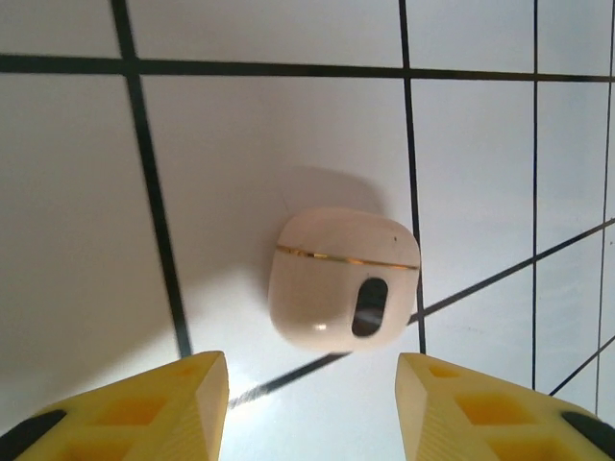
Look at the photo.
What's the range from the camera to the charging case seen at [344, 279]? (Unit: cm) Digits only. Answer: 11
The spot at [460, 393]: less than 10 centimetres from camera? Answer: Yes.
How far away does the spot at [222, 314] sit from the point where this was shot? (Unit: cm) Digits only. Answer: 11
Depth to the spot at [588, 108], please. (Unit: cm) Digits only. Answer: 24
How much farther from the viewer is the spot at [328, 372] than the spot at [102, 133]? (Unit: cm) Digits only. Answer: 5
